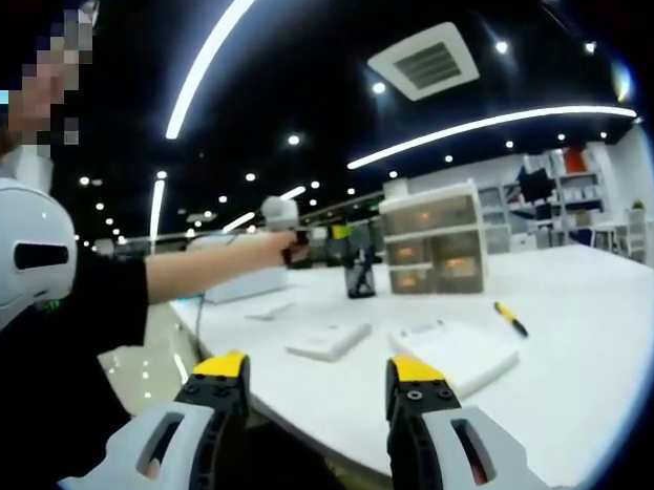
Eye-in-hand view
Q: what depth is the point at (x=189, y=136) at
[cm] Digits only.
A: 253.3
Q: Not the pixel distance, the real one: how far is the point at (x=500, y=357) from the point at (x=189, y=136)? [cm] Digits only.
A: 365.1
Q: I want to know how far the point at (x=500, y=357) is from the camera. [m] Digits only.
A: 0.140
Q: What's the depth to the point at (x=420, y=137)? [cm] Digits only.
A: 329.8
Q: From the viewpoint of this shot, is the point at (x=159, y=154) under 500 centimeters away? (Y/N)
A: Y
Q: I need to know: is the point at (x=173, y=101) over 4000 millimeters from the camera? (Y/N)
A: N
